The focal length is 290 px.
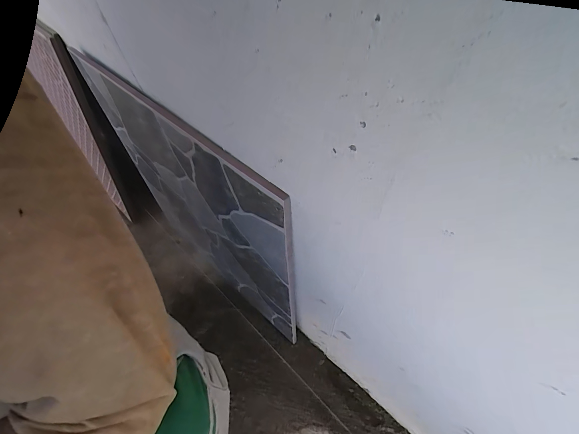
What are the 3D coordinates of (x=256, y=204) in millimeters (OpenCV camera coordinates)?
(-29, -11, 253)

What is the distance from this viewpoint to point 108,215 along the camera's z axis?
17.3cm

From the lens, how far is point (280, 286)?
35.5cm

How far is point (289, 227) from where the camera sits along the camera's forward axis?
0.25m

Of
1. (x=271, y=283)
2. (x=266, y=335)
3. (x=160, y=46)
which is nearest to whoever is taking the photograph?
(x=160, y=46)

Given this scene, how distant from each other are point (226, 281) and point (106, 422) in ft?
1.43

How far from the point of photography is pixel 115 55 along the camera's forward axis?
316 mm

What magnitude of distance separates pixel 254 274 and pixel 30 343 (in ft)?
0.94

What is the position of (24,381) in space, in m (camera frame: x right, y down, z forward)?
(-0.134, 0.083, 0.148)

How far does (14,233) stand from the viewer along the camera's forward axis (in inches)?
5.15

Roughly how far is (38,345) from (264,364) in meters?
0.41

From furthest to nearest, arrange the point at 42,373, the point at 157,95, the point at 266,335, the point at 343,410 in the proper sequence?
1. the point at 266,335
2. the point at 343,410
3. the point at 157,95
4. the point at 42,373

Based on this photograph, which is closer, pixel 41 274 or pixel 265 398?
pixel 41 274

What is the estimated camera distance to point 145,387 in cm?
18.9

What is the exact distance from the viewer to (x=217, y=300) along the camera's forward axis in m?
0.58

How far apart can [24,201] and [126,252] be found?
62 millimetres

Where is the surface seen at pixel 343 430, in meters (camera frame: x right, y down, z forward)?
(0.081, 0.324, 0.445)

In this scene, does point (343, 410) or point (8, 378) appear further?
point (343, 410)

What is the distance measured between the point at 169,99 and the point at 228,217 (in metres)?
0.14

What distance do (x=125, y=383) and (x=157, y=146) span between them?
276 millimetres

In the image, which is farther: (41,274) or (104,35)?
(104,35)

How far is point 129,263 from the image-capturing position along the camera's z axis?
0.18 metres

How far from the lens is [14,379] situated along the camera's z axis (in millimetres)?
147
